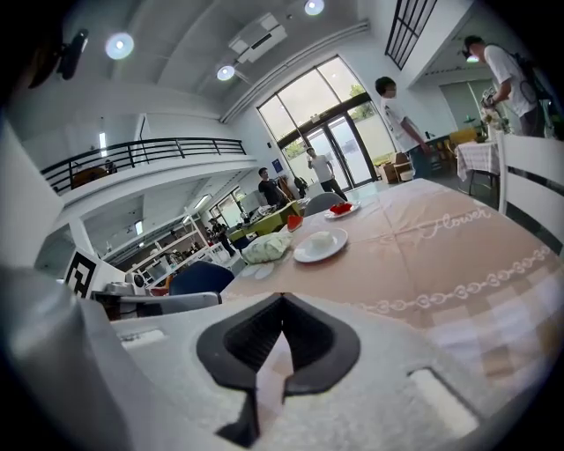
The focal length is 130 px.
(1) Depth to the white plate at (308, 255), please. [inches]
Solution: 13.0 in from the camera.
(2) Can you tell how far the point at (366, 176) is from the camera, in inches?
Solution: About 145.3 in from the camera.
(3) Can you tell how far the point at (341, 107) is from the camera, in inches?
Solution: 119.9 in or so.
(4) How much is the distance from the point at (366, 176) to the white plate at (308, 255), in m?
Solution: My estimate is 4.558 m.
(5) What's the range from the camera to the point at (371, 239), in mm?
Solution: Estimated at 258 mm.
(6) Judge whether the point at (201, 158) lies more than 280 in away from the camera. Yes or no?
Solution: no
